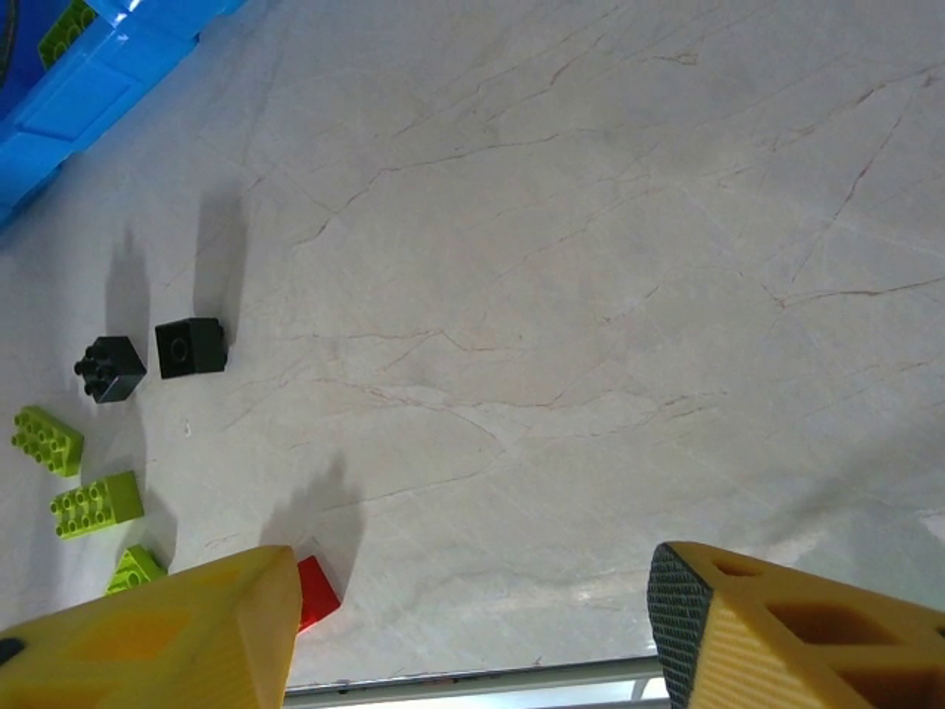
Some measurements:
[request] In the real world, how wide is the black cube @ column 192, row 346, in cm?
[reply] Roughly 3.7 centimeters.
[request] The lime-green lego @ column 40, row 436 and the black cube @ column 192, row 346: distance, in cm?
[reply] Roughly 18.8 centimeters.
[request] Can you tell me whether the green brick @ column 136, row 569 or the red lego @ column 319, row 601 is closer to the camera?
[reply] The red lego.
